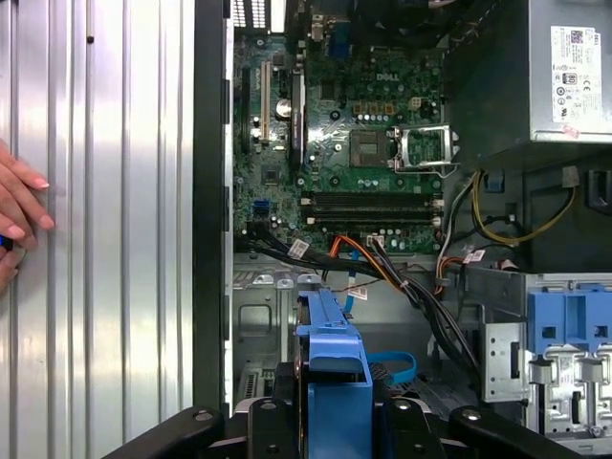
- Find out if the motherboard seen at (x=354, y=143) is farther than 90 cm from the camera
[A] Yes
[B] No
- B
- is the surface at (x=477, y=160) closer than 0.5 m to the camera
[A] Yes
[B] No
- A
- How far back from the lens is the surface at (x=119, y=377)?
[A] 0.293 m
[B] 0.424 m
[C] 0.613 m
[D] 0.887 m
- B
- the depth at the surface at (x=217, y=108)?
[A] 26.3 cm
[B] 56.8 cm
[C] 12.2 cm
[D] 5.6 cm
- A
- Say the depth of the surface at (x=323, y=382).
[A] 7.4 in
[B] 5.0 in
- B
